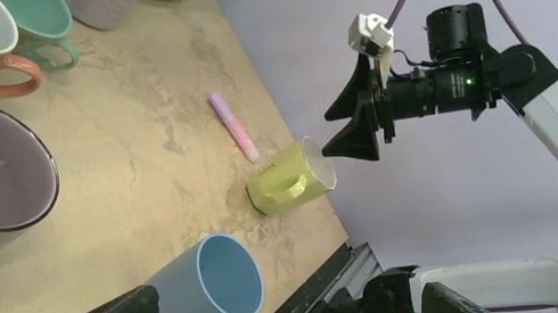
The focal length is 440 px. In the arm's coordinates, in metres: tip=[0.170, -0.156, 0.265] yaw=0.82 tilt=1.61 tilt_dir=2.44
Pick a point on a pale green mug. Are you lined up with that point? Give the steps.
Pale green mug: at (35, 3)
Where the gripper would land if lowered straight down: below the picture
Gap right in the picture ≈ -0.135 m
Gap up in the picture ≈ 0.347 m
Picture right, in the arm's axes = (cos(yaw), sin(yaw)) = (cos(0.82), sin(0.82)) = (0.682, 0.731)
Picture up, in the arm's axes = (-sin(yaw), cos(yaw)) = (-0.731, 0.682)
Move = gap right × picture right + gap up × picture up = -0.135 × (0.682, 0.731) + 0.347 × (-0.731, 0.682) = (-0.346, 0.138) m
Goal = tip + move = (0.170, -0.156) + (-0.346, 0.138) = (-0.176, -0.018) m
Length of the move = √((-0.346)² + 0.138²) = 0.373 m
Lined up (within 0.02 m)? 0.373 ≥ 0.02, so no
